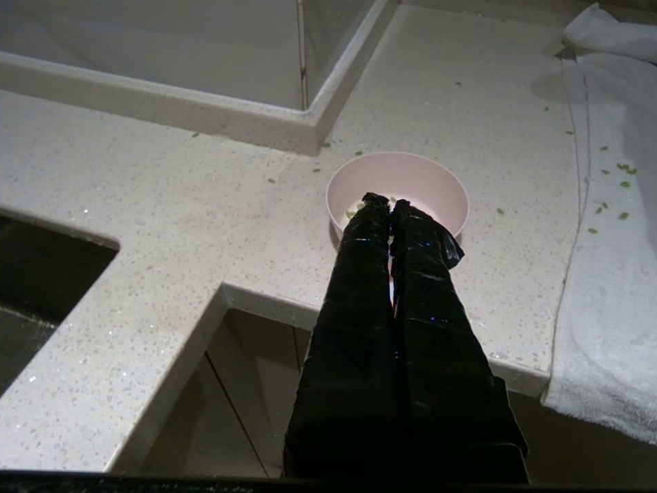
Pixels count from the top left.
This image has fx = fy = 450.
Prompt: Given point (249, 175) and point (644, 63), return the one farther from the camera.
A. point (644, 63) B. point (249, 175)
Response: A

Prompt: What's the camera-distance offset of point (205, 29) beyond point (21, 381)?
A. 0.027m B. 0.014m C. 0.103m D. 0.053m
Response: C

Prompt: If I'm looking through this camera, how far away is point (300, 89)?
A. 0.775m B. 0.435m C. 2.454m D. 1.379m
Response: B

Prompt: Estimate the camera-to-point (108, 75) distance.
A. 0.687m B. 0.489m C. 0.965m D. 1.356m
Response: B

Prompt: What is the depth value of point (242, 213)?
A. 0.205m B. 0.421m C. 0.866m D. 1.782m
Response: B

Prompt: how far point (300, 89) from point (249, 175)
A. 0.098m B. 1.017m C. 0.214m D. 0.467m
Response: A

